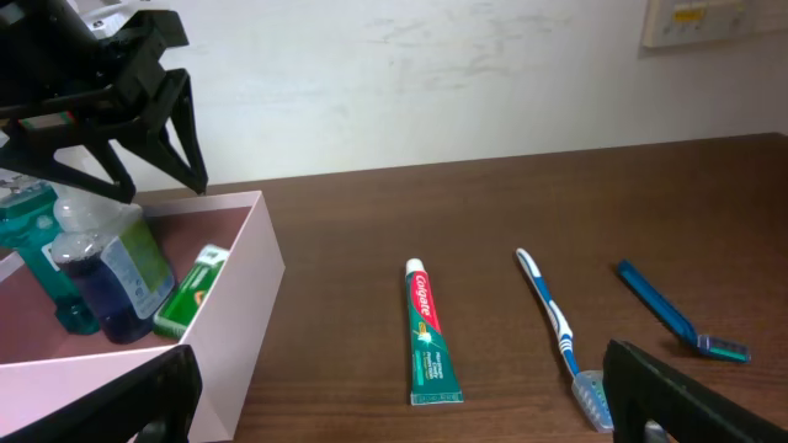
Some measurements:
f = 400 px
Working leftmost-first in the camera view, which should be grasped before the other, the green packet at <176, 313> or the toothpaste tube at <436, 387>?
the green packet
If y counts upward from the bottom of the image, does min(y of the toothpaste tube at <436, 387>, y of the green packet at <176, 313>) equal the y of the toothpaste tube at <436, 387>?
yes
